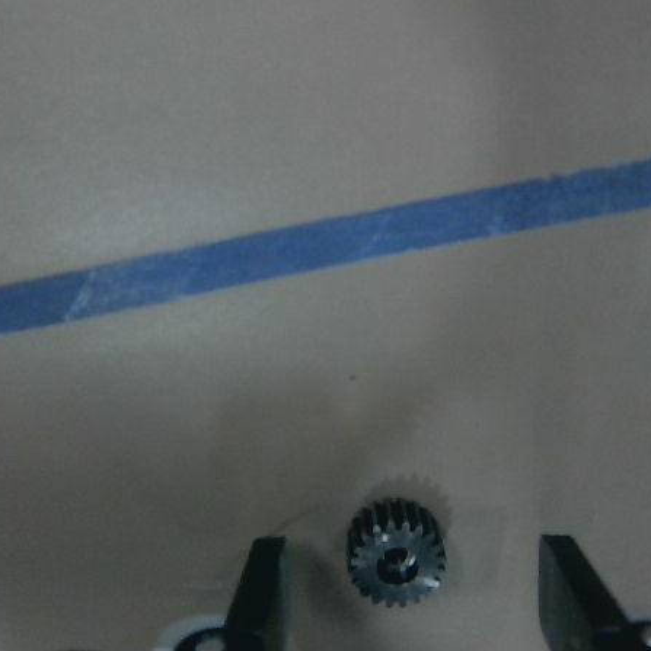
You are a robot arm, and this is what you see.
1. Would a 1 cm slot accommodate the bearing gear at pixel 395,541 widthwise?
No
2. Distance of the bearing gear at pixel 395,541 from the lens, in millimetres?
152 mm
